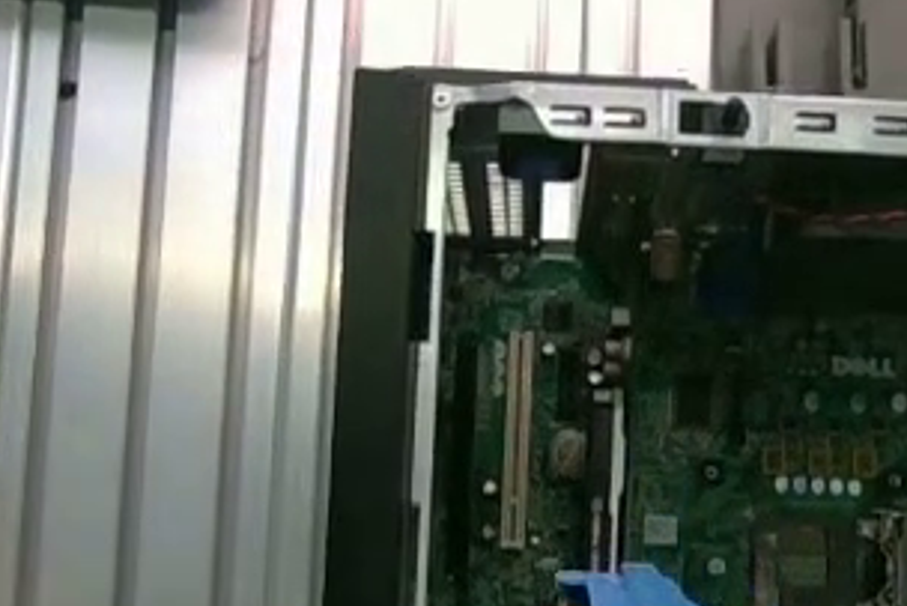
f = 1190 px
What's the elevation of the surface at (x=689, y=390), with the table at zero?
About 2.1 cm

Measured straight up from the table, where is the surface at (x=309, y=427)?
About 0.0 cm

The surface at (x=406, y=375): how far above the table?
About 17.5 cm

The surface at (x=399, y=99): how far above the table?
About 17.6 cm

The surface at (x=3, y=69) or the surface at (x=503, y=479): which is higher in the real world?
The surface at (x=503, y=479)

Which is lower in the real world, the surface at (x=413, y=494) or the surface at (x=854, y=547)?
The surface at (x=854, y=547)

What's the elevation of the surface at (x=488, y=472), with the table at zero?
About 2.5 cm

